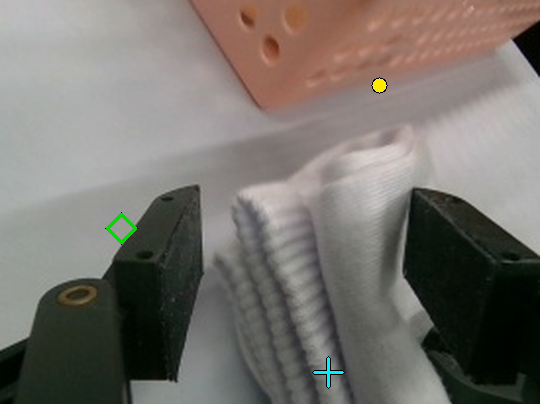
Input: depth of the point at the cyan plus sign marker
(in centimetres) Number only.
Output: 9.2
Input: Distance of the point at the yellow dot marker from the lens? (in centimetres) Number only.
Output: 22.4
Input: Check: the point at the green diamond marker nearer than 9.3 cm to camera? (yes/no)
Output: no
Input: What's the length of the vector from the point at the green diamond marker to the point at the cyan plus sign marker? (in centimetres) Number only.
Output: 6.7
